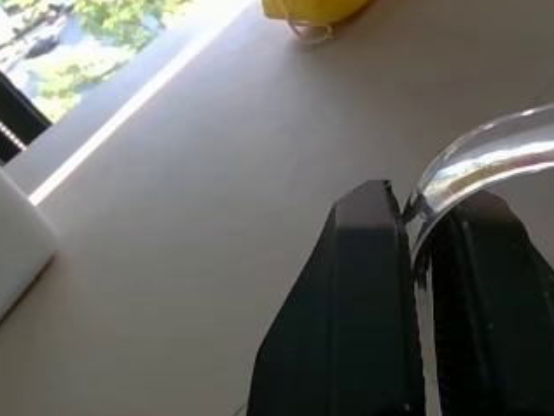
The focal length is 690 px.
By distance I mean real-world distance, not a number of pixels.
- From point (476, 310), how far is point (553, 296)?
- 0.9 cm
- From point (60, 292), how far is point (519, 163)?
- 30.8 cm
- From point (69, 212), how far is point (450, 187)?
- 37.6 cm
